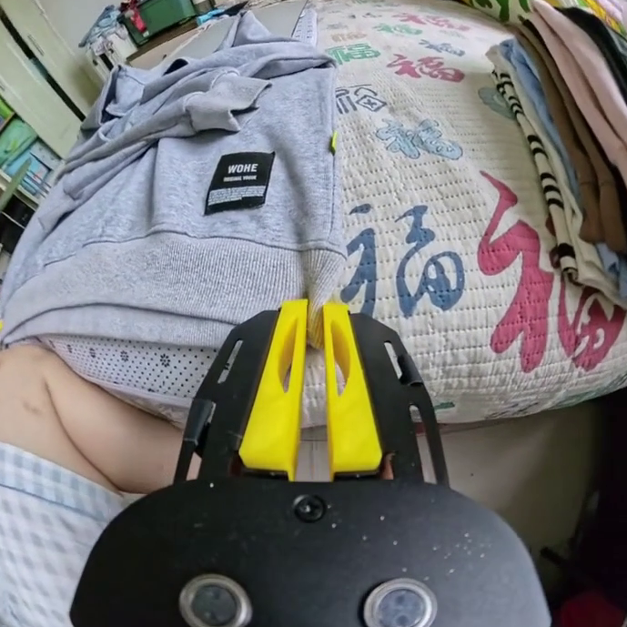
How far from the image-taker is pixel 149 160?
0.894 ft

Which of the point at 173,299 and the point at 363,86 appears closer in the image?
the point at 173,299

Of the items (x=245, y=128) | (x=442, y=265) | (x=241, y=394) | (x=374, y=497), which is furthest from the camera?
(x=245, y=128)

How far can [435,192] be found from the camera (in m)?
0.217

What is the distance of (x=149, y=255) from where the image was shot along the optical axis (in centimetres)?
21.7

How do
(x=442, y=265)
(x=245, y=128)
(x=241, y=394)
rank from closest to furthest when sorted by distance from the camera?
(x=241, y=394) < (x=442, y=265) < (x=245, y=128)

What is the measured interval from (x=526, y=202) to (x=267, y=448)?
31.9 centimetres

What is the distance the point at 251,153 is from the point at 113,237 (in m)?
0.183

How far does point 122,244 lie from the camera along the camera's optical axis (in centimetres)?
22.8

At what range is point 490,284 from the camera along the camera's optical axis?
0.182 metres

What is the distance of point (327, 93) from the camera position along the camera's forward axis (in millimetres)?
277

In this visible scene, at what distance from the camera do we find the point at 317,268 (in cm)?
19.5

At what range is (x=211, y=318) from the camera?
7.63 inches

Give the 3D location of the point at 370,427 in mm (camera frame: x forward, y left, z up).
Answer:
(67, -16, -32)

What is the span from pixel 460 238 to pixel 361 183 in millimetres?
111

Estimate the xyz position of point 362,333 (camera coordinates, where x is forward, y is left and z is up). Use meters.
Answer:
(0.100, -0.019, -0.008)

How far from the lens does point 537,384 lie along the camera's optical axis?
7.49 inches

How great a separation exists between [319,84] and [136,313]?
1.261 ft

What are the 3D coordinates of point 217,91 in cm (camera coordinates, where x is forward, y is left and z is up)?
(24.6, 12.5, 28.6)

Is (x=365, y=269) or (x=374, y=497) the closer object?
(x=374, y=497)

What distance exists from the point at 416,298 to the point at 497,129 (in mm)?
285

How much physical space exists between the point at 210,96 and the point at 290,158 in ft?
0.524

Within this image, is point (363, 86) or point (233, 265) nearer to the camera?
point (233, 265)
